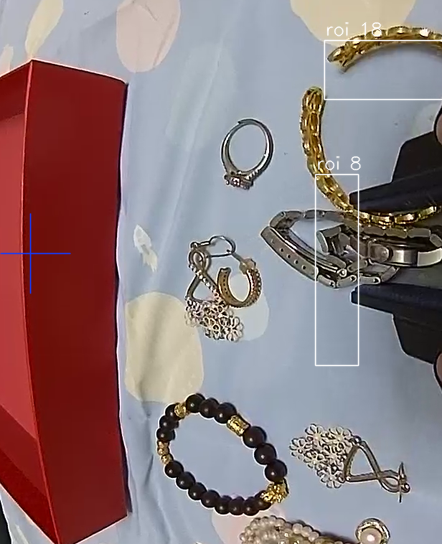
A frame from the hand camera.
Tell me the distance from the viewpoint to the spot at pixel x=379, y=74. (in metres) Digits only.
0.12
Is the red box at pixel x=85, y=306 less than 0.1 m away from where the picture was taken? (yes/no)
No
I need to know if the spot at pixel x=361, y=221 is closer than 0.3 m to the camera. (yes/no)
Yes
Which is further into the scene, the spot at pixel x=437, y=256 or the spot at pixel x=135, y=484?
spot at pixel x=135, y=484
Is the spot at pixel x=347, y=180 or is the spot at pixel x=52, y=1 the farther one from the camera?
spot at pixel x=52, y=1
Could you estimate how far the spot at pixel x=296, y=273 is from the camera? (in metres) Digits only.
0.14
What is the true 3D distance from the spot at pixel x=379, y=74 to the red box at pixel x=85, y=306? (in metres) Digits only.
0.15
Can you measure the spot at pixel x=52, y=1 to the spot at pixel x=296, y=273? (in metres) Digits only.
0.24
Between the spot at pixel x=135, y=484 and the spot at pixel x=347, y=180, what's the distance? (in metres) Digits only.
0.19
